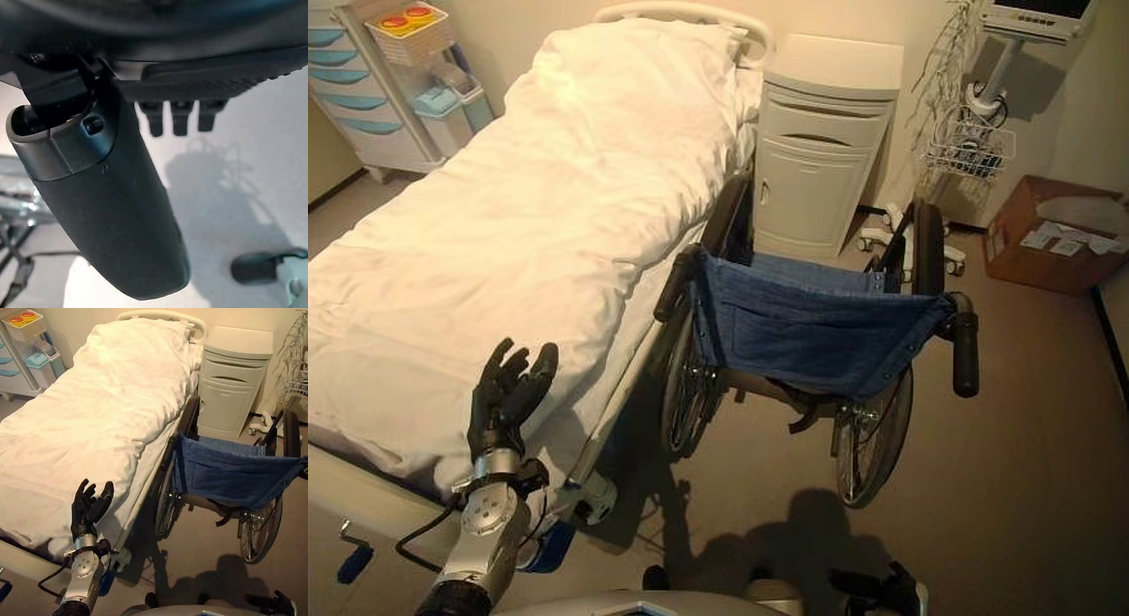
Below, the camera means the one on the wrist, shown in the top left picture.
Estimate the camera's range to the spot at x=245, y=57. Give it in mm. 59 millimetres
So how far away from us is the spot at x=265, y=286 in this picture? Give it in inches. 17.5 inches
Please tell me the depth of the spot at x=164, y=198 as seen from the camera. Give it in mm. 92 millimetres
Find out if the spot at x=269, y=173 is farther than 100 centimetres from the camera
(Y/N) N
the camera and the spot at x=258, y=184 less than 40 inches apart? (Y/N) Y
